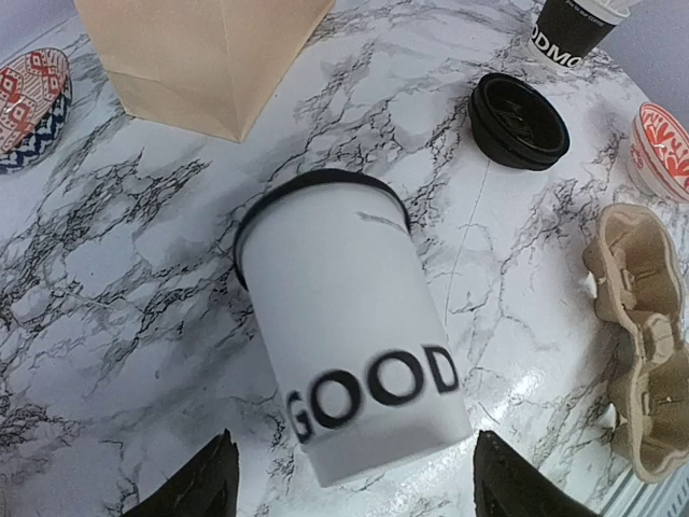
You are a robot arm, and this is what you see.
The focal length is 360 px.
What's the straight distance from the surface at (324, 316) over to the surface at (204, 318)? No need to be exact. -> 11 centimetres.
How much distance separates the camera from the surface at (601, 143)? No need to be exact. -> 31 centimetres.
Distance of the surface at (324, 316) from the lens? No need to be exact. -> 12 centimetres.
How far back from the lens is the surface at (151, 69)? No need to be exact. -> 18 centimetres.
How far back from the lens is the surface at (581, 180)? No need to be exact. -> 28 centimetres.
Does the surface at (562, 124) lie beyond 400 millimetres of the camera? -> No.
